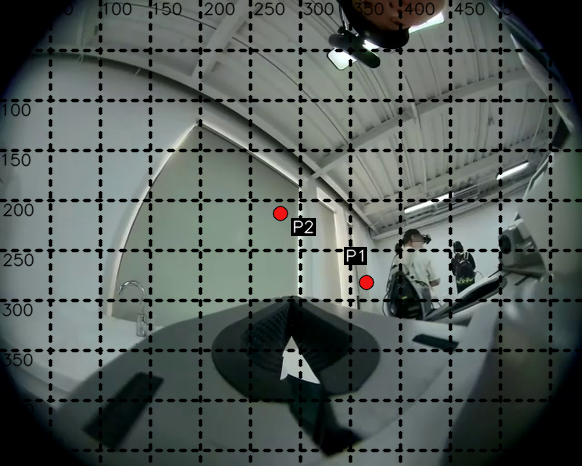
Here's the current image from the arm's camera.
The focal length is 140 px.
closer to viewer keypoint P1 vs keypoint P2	keypoint P2
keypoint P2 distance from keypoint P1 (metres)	2.35
